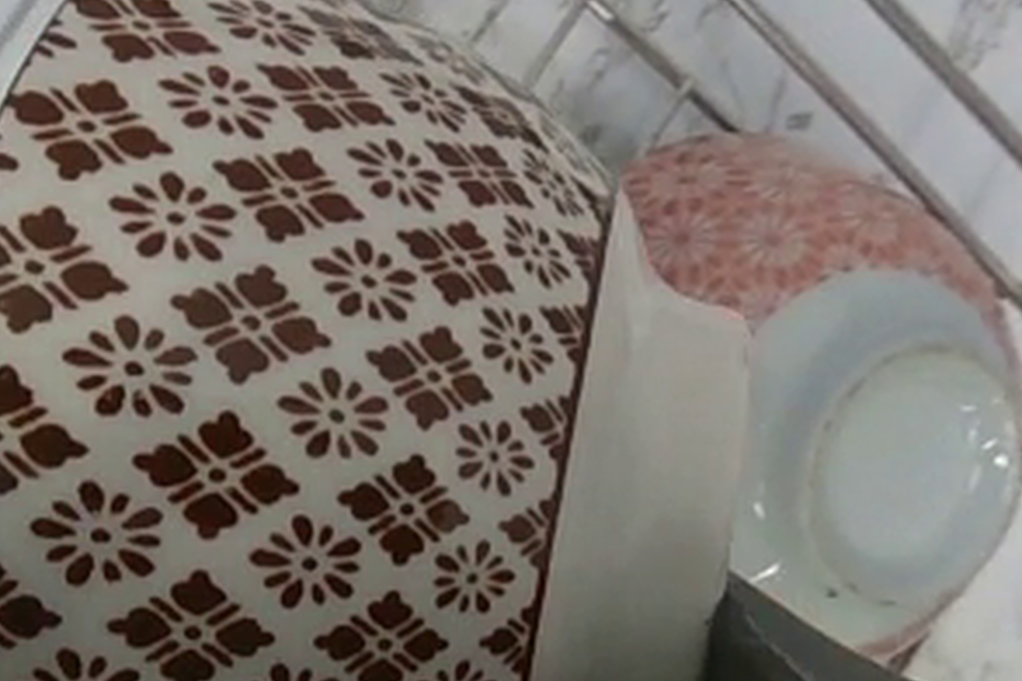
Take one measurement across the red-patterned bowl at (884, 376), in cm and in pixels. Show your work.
True size ≈ 9.5 cm
Edges: (781, 141), (924, 632)
Size in pixels = √((924 - 781)² + (632 - 141)²) = 511 px
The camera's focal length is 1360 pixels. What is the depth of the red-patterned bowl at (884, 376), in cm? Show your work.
Depth = focal length × true size / size in pixels = 1360 × 9.5 / 511 = 25.3 cm
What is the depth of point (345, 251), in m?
0.107
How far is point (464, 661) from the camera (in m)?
0.107
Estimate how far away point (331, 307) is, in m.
0.104
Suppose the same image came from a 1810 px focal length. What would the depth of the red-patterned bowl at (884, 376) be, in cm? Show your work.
Depth = focal length × true size / size in pixels = 1810 × 9.5 / 511 = 33.6 cm
